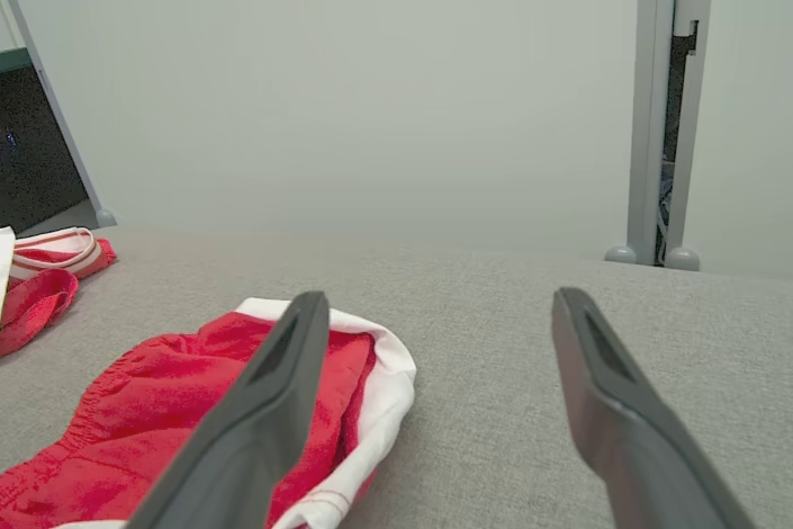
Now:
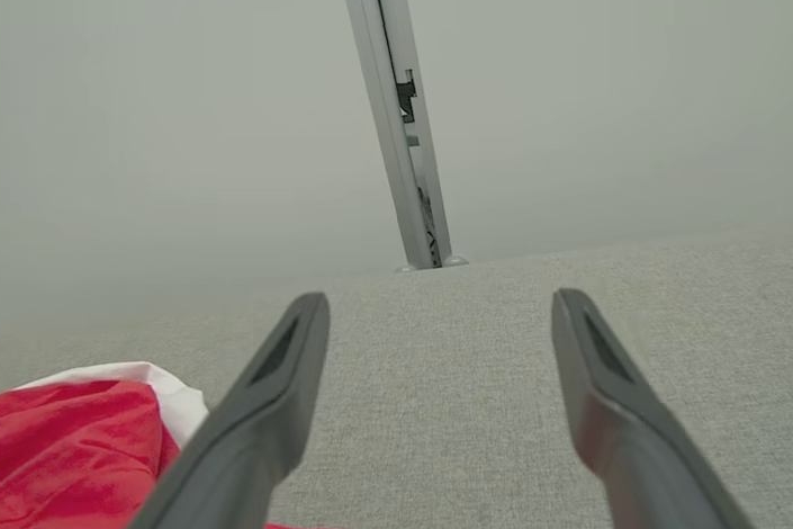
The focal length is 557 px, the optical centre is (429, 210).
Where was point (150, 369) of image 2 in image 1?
[387, 335]
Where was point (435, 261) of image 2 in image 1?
[658, 250]
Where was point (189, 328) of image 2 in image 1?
[413, 281]
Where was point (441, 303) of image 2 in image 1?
[734, 335]
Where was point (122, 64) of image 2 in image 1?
out of view
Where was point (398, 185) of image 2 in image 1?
[641, 153]
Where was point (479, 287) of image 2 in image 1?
[785, 325]
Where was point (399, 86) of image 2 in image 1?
[676, 38]
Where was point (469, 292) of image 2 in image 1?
[772, 328]
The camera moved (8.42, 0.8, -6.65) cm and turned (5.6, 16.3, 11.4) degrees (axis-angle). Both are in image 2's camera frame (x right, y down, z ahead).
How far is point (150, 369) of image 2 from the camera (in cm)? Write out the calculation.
In image 1: (387, 335)
Lens distortion: small
Corrected for the turn = (387, 335) rotated by (-5.6, -16.3, -11.4) degrees = (251, 426)
Shift in x = 251 - 150 = 101 px
Pixels from centre = 251 - 429 = -178 px
Depth = (focal length · move right - pixels from centre · move ahead) / shift = (557 · 8.42 - (-178) · (-6.65)) / 101 = (4689.94 - 1183.7) / 101 = 3506.24 / 101 = 34.7 cm
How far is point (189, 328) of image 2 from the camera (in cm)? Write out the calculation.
In image 1: (413, 281)
Lens distortion: small
Corrected for the turn = (413, 281) rotated by (-5.6, -16.3, -11.4) degrees = (269, 360)
Shift in x = 269 - 189 = 80 px
Pixels from centre = 269 - 429 = -160 px
Depth = (focal length · move right - pixels from centre · move ahead) / shift = (557 · 8.42 - (-160) · (-6.65)) / 80 = (4689.94 - 1064) / 80 = 3625.94 / 80 = 45.3 cm
